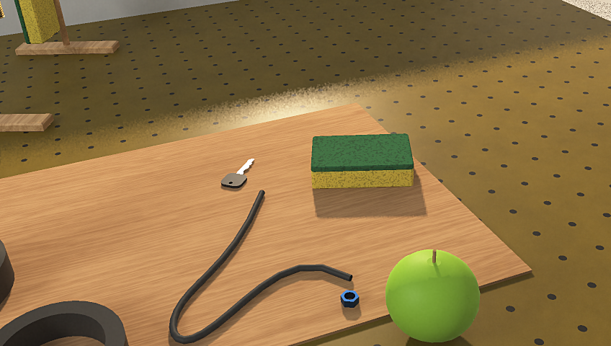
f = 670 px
the camera and the nut near (349, 295) less than 20 centimeters apart? Answer yes or no. -> no
Camera distance of the spot at (30, 319)? -> 50.4 centimeters
Say whether the sponge near (362, 161) sits closer to the lens than the spot at (177, 15) does. Answer yes or no. -> yes
What depth would a depth sensor at the camera report for the key near (237, 177)? -> 70.2 centimeters
